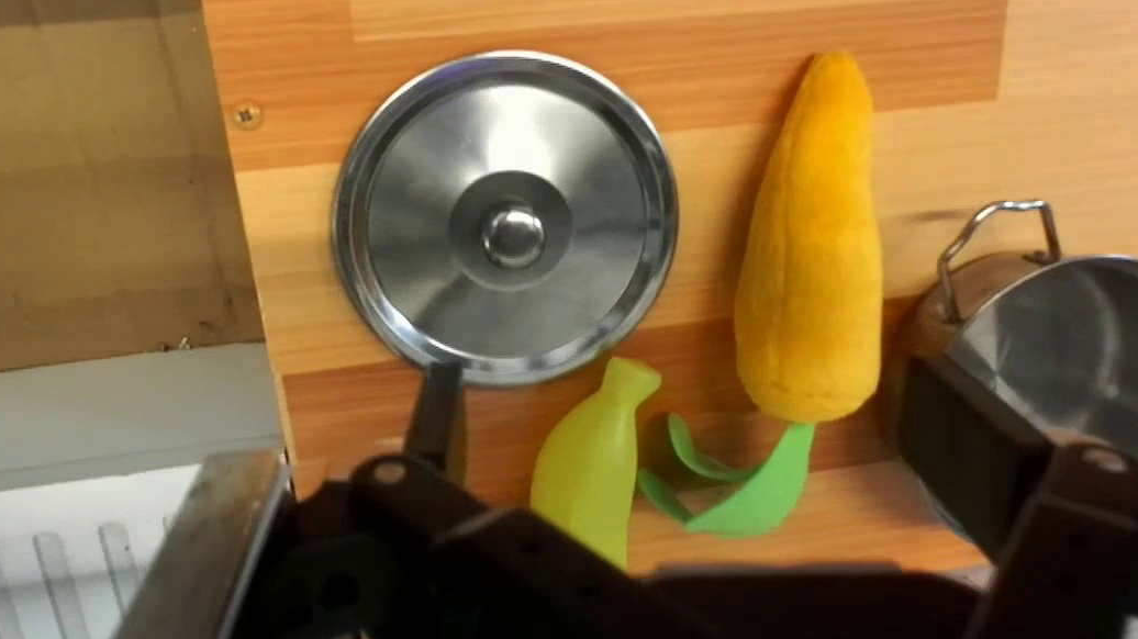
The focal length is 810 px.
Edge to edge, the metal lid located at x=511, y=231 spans 9.9 centimeters.
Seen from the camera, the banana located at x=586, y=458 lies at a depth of 24.2 centimeters.
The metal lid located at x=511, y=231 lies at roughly 23.4 centimeters from the camera.
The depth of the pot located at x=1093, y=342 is 24.5 centimeters.
